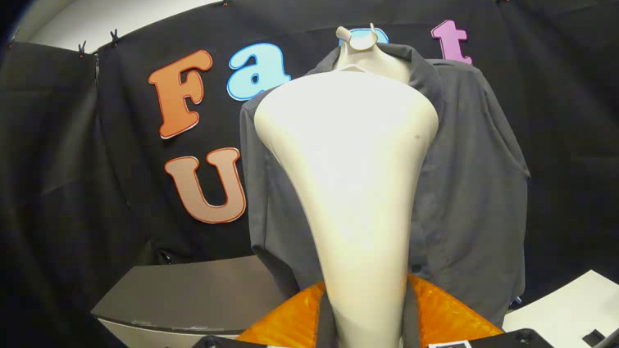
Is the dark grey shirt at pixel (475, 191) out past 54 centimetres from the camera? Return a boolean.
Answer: False
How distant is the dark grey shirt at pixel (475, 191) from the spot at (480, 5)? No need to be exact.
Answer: About 144 centimetres.
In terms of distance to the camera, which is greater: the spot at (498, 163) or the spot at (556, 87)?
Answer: The spot at (556, 87).
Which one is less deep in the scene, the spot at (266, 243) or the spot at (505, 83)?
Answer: The spot at (266, 243).
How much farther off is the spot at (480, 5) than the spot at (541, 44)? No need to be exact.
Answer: About 17 centimetres.
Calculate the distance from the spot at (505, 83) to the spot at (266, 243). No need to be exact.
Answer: About 140 centimetres.
